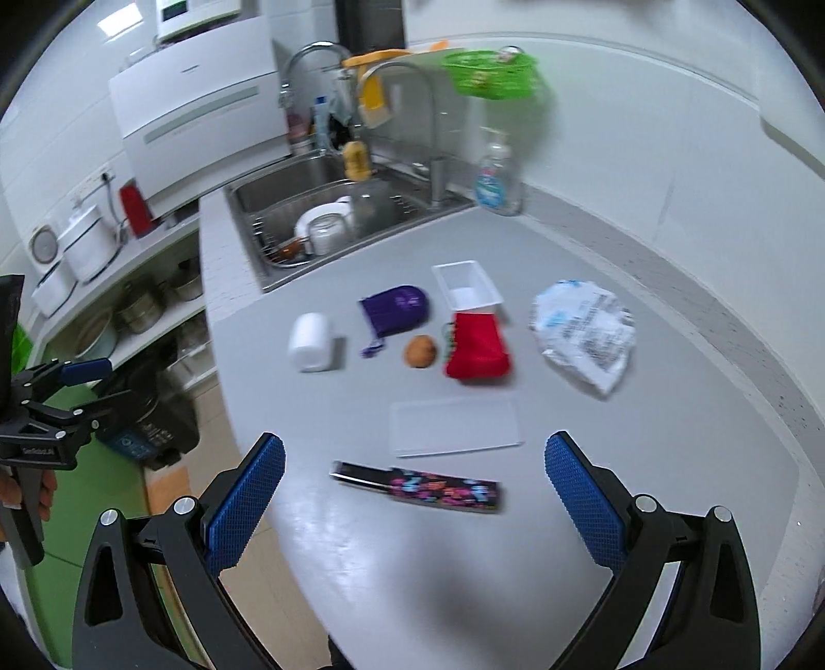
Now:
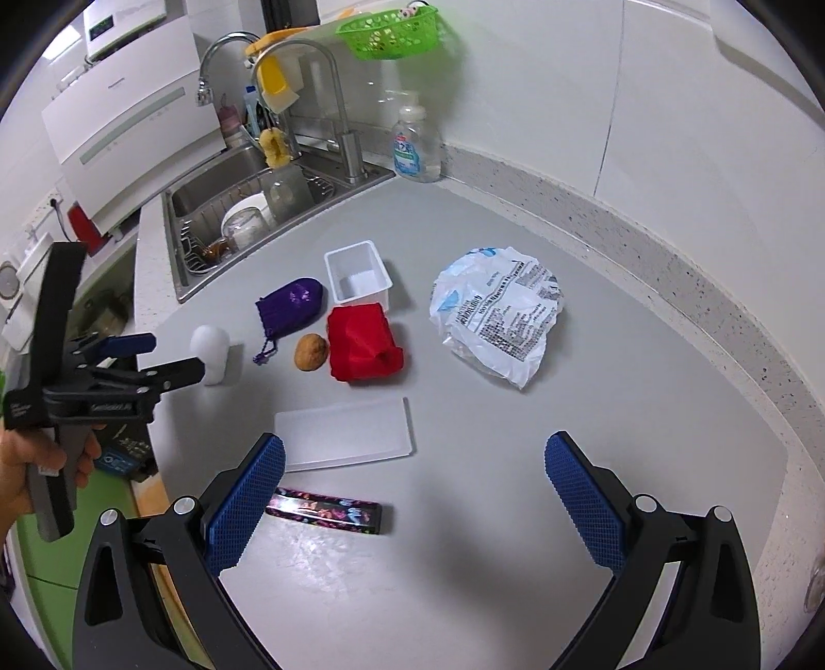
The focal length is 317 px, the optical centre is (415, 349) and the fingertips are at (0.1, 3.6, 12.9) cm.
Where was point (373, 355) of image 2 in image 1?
[498, 356]
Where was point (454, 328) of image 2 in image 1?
[558, 341]
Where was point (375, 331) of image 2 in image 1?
[492, 337]
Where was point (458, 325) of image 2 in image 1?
[561, 339]
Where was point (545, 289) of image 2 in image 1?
[622, 317]
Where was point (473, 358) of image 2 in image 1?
[571, 367]
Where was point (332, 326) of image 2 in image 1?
[460, 327]
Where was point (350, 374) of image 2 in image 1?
[471, 372]
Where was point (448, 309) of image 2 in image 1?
[553, 325]
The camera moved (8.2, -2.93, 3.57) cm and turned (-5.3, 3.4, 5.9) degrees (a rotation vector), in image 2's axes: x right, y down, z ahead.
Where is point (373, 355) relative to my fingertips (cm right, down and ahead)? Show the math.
In image 1: (498, 356)
Lens distortion: small
Corrected for the turn = (498, 356) rotated by (5.3, -3.4, -5.9) degrees = (477, 319)
Disparity in x = 477 − 373 = 104 px
Pixels from centre = 477 − 415 = 62 px
Depth = (focal length × move right − pixels from centre × move ahead) / disparity = (317 × 8.2 − 62 × 3.57) / 104 = (2599.4 − 221.34) / 104 = 2378.06 / 104 = 22.9 cm
Right of the camera = (x − centre x) × depth / focal length = (373 − 415) × 22.9 / 317 = -3.0 cm
Down from the camera = (y − centre y) × depth / focal length = (355 − 349) × 22.9 / 317 = 0.4 cm
From the fingertips = (right, down, depth) − fingertips = (-3.0, 0.4, 22.9) − (0.1, 3.6, 12.9) = (-3.1, -3.2, 10.0) cm
If I closed now, would that point be between the fingertips? no
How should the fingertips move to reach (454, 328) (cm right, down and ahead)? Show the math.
In image 1: (558, 341)
Lens distortion: too large to triangulate
Depth ≈ 23.6 cm
Right of the camera = (x − centre x) × depth / focal length = (454 − 415) × 23.6 / 317 = 2.9 cm
Down from the camera = (y − centre y) × depth / focal length = (328 − 349) × 23.6 / 317 = -1.6 cm
From the fingertips = (right, down, depth) − fingertips = (2.9, -1.6, 23.6) − (0.1, 3.6, 12.9) = (2.8, -5.2, 10.7) cm
If I closed now, would that point be between the fingertips? no
